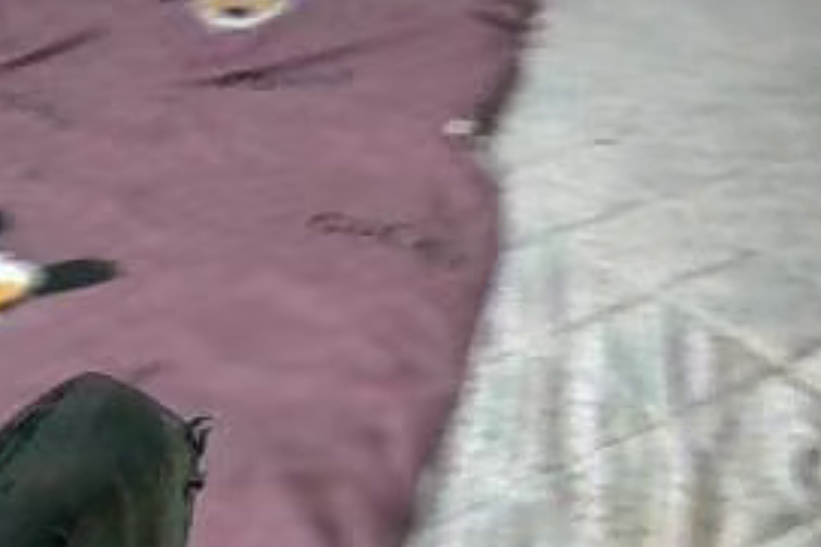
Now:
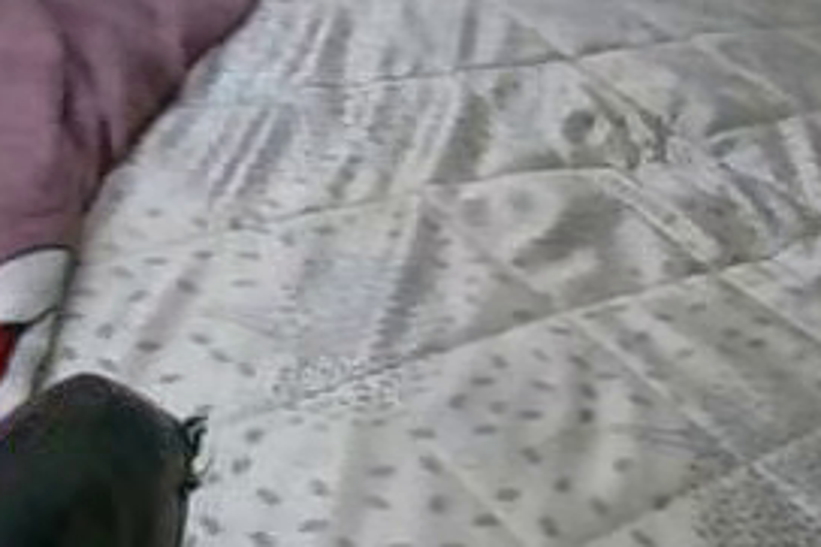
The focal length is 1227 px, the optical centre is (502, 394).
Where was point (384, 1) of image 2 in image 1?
[586, 336]
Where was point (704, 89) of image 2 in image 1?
out of view
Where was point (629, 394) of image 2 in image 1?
out of view
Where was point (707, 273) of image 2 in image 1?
out of view
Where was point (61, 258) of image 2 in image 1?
out of view
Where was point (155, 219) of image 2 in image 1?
out of view
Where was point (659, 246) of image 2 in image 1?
out of view
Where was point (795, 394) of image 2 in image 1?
out of view
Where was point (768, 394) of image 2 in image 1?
out of view
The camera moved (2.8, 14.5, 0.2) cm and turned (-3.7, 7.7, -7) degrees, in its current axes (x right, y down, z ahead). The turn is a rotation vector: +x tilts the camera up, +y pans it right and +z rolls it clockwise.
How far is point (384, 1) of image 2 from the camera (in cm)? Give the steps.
In image 1: (586, 336)
Lens distortion: small
Without the rotation = (586, 336) rotated by (3.7, -7.7, 7) degrees = (433, 257)
Shift in y = 257 − 1 = 256 px
Pixels from centre = 257 − 394 = -137 px
Depth = (focal length × move down − pixels from centre × move ahead) ÷ shift = (1227 × 14.5 − (-137) × 0.2) ÷ 256 = (17791.5 − (-27.4)) ÷ 256 = 17818.9 ÷ 256 = 69.6 cm
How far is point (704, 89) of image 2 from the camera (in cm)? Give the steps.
In image 1: out of view, so can't triangulate
Estimated depth ≈ 69.9 cm
